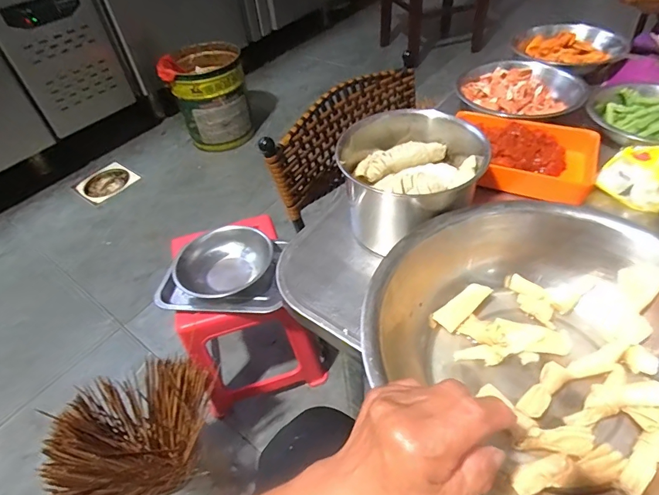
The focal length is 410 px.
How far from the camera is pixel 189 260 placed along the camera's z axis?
791 millimetres

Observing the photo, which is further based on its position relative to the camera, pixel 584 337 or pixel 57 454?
pixel 57 454

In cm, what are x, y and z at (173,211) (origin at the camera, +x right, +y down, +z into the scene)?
(-54.4, -12.6, 142.8)

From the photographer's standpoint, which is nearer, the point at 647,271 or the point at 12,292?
the point at 647,271

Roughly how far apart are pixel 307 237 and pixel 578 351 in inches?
12.16

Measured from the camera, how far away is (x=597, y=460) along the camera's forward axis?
307 mm

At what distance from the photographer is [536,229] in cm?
40.2

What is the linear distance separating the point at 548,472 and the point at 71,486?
0.596 m

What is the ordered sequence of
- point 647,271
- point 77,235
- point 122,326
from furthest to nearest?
point 77,235 > point 122,326 > point 647,271

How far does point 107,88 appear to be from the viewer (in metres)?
1.517

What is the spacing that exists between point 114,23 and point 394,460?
1.790 meters

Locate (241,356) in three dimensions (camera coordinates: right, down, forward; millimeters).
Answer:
(-216, 266, 999)

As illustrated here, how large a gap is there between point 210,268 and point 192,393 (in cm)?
23.3

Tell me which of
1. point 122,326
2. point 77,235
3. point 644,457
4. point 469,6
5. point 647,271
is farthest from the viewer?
point 469,6

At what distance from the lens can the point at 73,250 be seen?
48.67 inches

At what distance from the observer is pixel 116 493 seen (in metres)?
0.581

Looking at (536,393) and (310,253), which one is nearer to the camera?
(536,393)

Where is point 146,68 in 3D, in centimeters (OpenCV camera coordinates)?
(-77.2, -75.7, 172.7)

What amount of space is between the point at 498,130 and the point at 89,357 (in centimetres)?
105.1

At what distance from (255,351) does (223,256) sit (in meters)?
0.349

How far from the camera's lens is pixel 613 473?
0.299m

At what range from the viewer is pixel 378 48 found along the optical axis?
2.255m

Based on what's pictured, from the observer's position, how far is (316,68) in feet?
6.743
